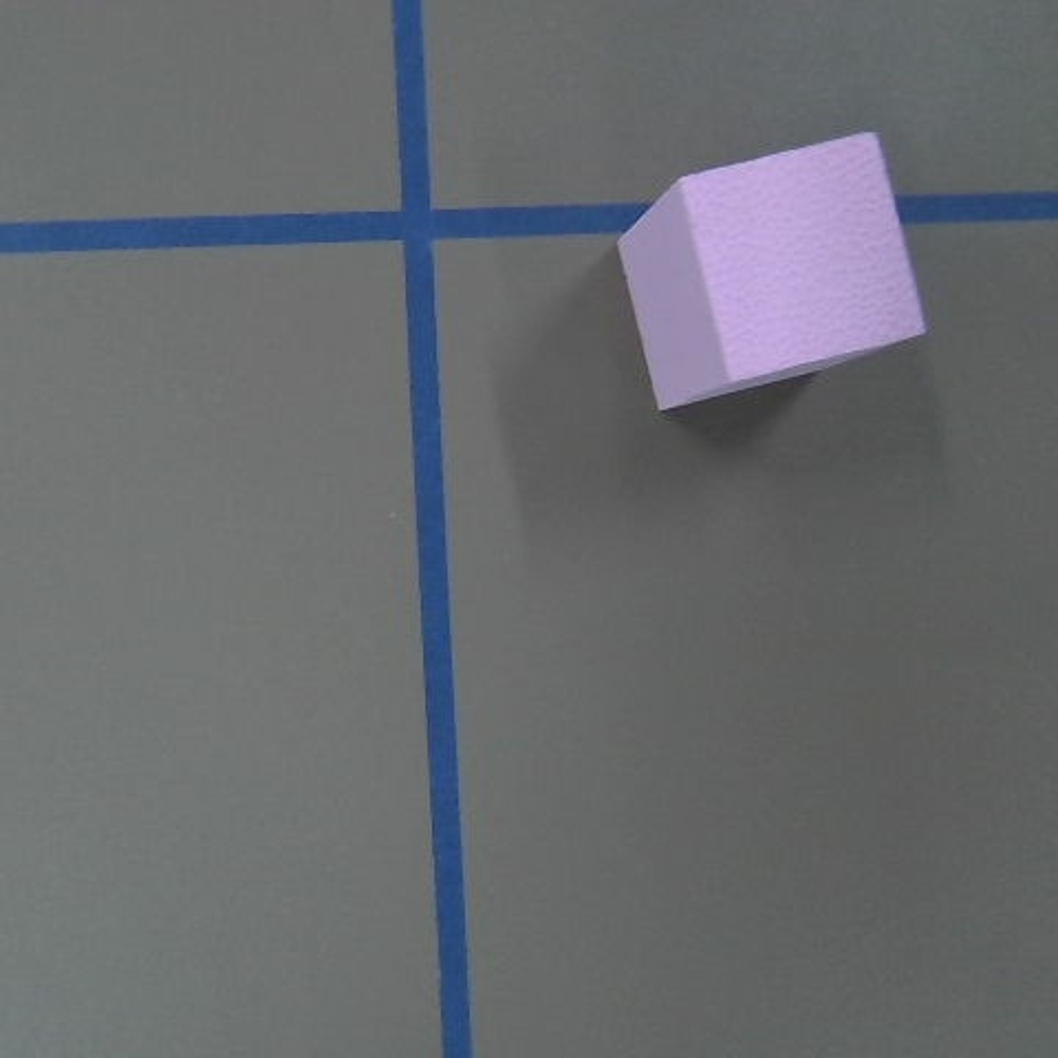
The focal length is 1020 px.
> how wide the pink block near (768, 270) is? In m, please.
0.081 meters
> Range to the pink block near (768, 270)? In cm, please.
28.7 centimeters
